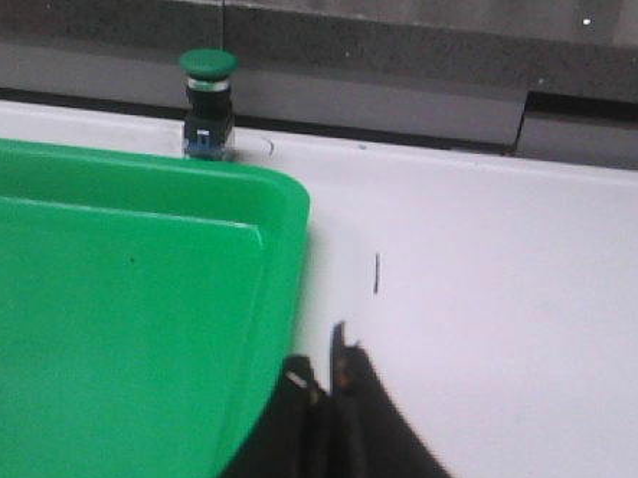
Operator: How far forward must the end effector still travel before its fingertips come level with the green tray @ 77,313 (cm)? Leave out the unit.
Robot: 21.4
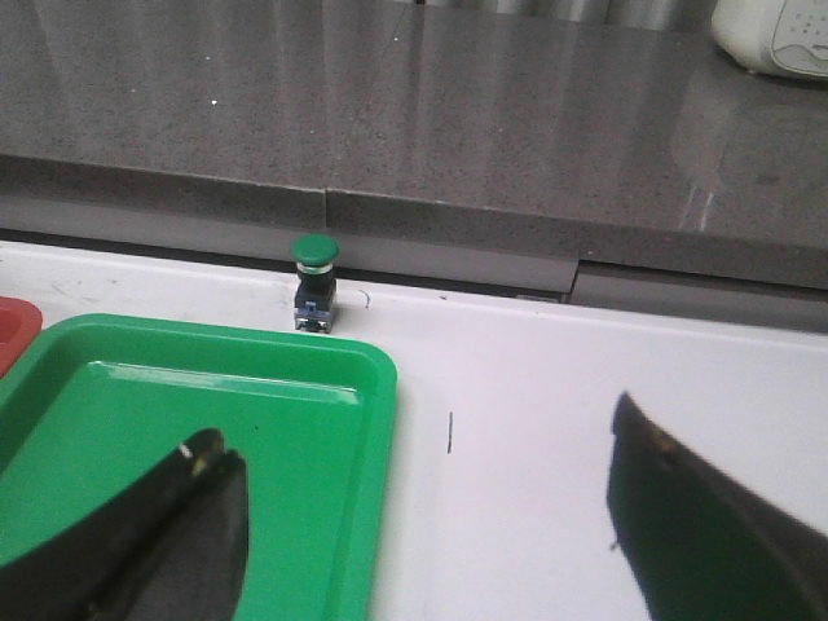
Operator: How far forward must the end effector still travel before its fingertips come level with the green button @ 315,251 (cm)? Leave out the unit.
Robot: 38.0
